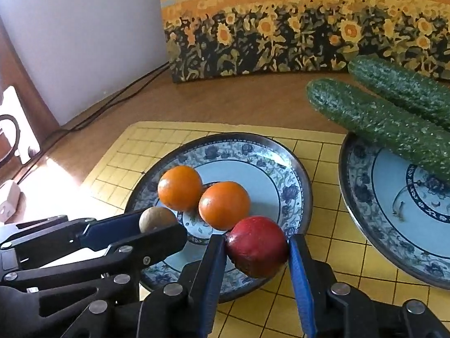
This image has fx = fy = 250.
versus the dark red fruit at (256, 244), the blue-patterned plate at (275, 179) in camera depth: farther
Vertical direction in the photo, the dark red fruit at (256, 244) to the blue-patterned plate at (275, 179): up.
